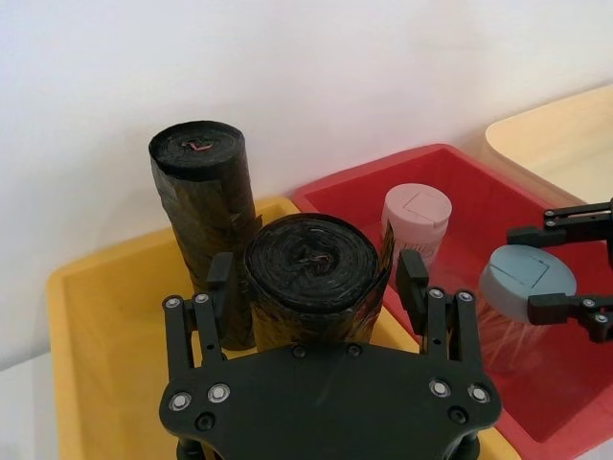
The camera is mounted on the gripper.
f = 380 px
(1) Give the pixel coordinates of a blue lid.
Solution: (527, 278)
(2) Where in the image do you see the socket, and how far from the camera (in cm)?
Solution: Not visible
